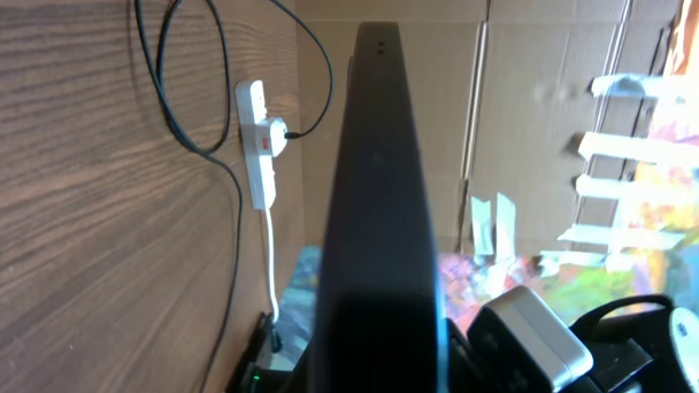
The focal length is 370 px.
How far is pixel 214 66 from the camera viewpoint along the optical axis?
0.463 meters

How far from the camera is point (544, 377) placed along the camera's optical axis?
0.145 m

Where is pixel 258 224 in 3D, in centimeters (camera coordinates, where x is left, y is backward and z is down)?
(15.8, -64.6, 4.9)

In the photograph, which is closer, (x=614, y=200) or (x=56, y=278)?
(x=56, y=278)

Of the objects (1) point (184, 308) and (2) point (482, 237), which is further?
(2) point (482, 237)

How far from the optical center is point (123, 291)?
308 mm

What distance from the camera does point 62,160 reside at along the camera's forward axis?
24.5 centimetres

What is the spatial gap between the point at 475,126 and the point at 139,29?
0.791 meters

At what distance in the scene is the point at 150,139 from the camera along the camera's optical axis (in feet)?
1.108

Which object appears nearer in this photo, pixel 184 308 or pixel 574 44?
pixel 184 308

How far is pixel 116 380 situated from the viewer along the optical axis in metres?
0.301

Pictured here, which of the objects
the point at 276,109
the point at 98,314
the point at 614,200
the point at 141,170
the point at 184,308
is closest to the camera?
the point at 98,314

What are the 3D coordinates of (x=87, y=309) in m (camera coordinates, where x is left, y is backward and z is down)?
(0.191, -0.270, 0.083)

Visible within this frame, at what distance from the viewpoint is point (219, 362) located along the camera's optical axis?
1.644 ft

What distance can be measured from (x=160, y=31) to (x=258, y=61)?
0.285 metres

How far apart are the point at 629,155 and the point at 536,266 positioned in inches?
14.48

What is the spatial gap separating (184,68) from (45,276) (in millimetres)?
244

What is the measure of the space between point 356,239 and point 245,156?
1.790 ft

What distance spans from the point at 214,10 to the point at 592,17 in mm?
821

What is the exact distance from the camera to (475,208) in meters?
1.004

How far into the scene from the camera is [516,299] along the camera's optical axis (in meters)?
0.163

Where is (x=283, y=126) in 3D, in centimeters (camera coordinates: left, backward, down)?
(10.2, -58.2, -10.8)

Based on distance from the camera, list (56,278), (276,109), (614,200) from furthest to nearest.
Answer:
(614,200)
(276,109)
(56,278)
